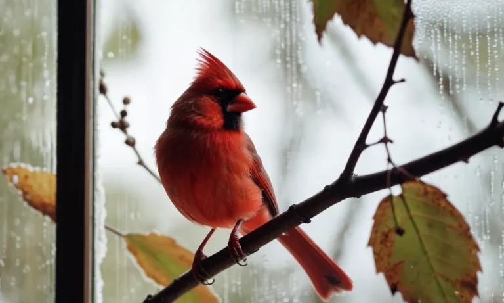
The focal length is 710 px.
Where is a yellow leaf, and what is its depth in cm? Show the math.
Position in the image: (34, 186)
Opposite edges: (11, 164), (55, 221)
Apparent span = √((55 - 11)² + (221 - 164)²) = 72 px
Physical span ≈ 6.0 cm
Distance = focal length × physical span / apparent span = 710 × 6.0 / 72 = 59.2 cm
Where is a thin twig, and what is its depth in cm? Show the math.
Position in the image: (125, 125)
Opposite edges: (100, 73), (160, 182)
Apparent span = √((160 - 100)² + (182 - 73)²) = 124 px
Physical span ≈ 9.7 cm
Distance = focal length × physical span / apparent span = 710 × 9.7 / 124 = 55.5 cm
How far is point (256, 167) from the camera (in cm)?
50.3
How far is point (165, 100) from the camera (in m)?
0.56
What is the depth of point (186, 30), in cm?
55.4
